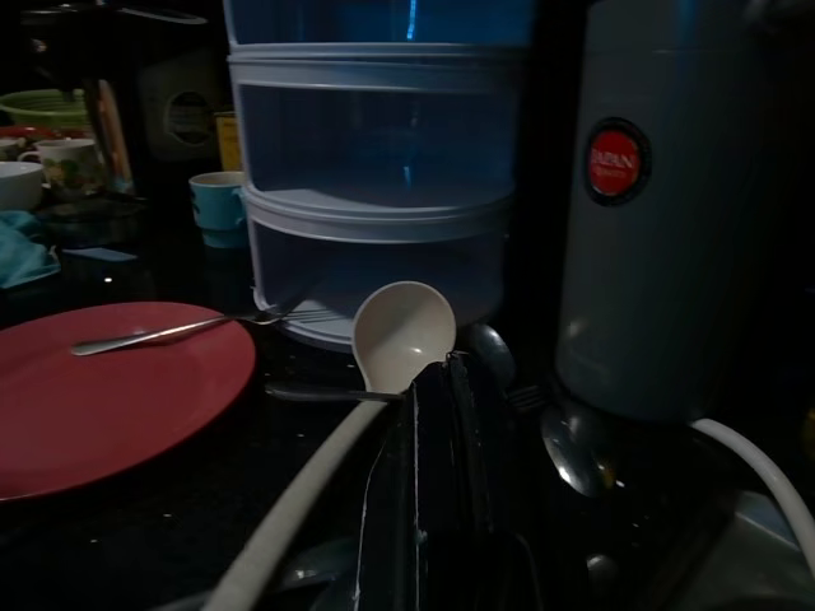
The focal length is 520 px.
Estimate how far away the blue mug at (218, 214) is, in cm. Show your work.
Actual span ≈ 9.3 cm
Endpoints: (216, 172), (220, 247)
Span in the image = √((220 − 216)² + (247 − 172)²) = 75 px
Depth = focal length × actual span ÷ span in the image = 520 × 9.3 ÷ 75 = 64.5 cm
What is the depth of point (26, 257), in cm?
54.7
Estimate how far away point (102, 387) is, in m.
0.36
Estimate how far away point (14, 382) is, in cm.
35.7
